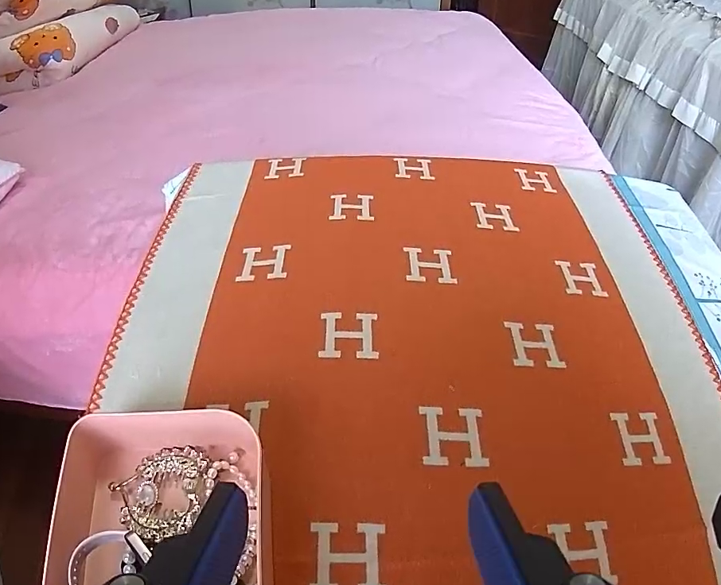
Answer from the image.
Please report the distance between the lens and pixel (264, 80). 112.9 centimetres
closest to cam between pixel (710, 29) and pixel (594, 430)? pixel (594, 430)
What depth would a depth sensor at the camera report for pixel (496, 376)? 34.7 centimetres
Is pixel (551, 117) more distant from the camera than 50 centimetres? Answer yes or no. yes
